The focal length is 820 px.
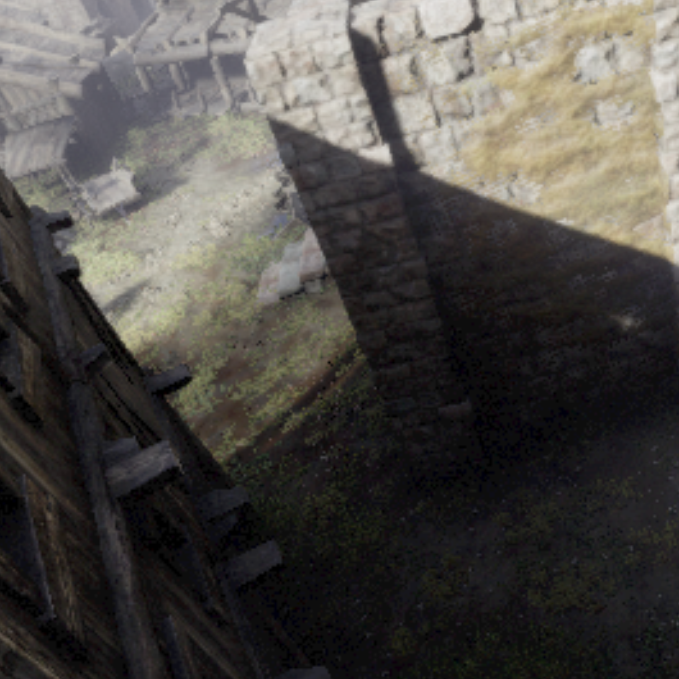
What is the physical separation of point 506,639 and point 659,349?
5194mm

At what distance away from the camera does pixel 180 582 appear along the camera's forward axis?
24.2 ft

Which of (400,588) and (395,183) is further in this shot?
(400,588)

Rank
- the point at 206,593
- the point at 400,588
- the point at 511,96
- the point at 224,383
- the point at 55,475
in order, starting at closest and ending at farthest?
the point at 55,475 < the point at 206,593 < the point at 511,96 < the point at 400,588 < the point at 224,383

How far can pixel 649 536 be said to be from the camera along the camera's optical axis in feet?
36.0

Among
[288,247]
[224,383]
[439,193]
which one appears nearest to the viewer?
[439,193]

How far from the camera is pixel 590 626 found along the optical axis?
10.3 metres

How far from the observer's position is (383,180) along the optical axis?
11.2 meters

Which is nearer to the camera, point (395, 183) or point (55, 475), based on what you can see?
point (55, 475)

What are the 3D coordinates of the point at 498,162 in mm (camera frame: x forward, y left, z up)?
(11171, -2159, 2260)

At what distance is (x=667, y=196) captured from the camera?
1085cm

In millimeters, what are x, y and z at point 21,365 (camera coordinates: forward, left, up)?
(6633, 2350, -253)

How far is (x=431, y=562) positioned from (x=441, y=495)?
1215 mm

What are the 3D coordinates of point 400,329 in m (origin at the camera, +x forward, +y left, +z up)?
(12.51, -0.98, 0.09)

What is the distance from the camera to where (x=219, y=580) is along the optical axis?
30.1ft

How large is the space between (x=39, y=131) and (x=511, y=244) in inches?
1154

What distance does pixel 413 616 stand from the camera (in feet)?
39.6

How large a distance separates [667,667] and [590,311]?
5430mm

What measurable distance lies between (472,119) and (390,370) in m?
3.93

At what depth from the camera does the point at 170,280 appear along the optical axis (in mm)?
25866

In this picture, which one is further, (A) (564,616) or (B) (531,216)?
(B) (531,216)

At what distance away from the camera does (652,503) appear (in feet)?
37.7

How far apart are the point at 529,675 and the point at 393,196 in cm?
653
